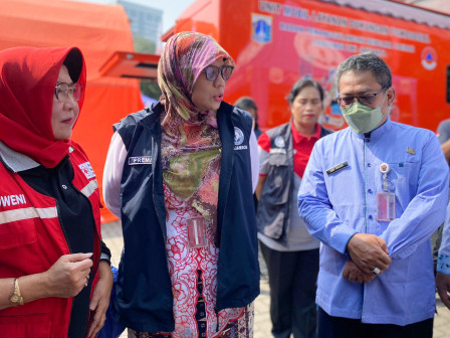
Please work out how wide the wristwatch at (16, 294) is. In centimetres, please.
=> 2
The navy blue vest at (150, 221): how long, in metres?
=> 0.58
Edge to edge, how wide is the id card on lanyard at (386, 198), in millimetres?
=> 48
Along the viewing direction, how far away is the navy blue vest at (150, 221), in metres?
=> 1.40
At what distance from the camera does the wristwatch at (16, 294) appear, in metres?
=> 1.19
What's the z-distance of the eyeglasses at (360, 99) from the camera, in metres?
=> 1.59
